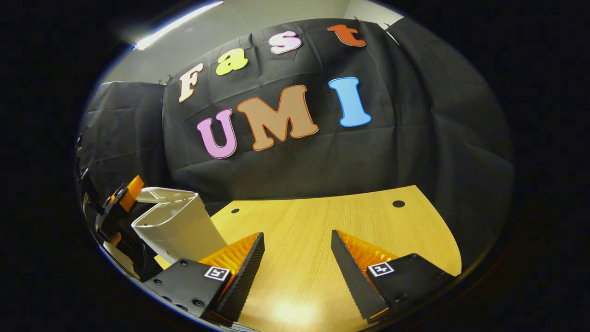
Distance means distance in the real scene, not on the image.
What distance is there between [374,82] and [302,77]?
392 millimetres

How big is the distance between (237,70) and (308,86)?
1.680ft

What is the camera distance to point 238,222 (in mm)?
718

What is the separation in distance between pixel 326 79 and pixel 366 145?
0.452 m

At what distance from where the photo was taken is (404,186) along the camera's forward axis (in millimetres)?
685

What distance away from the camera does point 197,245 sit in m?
0.291

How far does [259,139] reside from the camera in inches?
31.59

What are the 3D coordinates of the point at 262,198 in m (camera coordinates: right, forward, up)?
(-0.177, 0.927, -0.127)

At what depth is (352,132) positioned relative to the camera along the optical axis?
2.233 feet

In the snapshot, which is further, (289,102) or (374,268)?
(289,102)

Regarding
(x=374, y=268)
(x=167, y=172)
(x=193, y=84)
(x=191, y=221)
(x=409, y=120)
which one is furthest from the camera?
(x=167, y=172)

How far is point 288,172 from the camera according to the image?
832mm

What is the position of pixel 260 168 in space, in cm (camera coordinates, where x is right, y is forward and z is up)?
(-17.6, 85.9, 8.1)

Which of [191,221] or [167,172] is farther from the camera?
[167,172]

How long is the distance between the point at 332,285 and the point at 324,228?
0.277m

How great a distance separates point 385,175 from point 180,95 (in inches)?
66.15

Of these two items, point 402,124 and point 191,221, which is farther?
point 402,124

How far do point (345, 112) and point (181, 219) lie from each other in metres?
0.806

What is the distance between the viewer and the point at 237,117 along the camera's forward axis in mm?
784

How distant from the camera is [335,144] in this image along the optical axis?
2.377ft

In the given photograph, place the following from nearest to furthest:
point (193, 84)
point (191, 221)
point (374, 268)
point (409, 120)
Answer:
point (374, 268), point (191, 221), point (409, 120), point (193, 84)

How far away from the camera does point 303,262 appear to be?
1.311ft

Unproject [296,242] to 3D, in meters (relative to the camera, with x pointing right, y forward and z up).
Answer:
(0.019, 0.500, -0.252)
